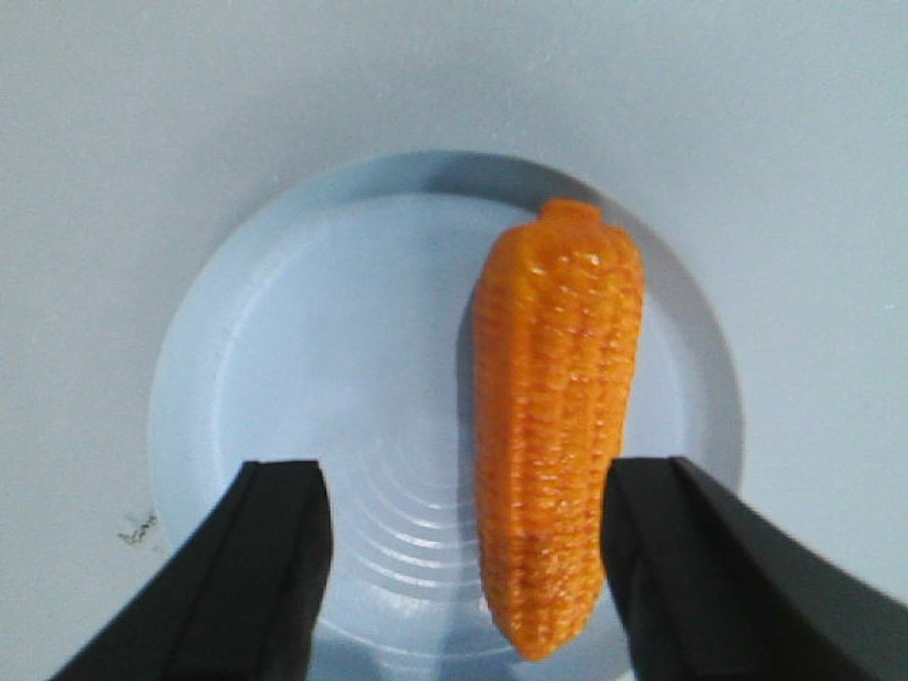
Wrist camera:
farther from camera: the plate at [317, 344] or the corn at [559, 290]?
the plate
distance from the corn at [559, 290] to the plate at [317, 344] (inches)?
3.5 in
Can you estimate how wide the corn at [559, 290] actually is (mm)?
42 mm
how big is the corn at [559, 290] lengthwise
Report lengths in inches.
5.1 in
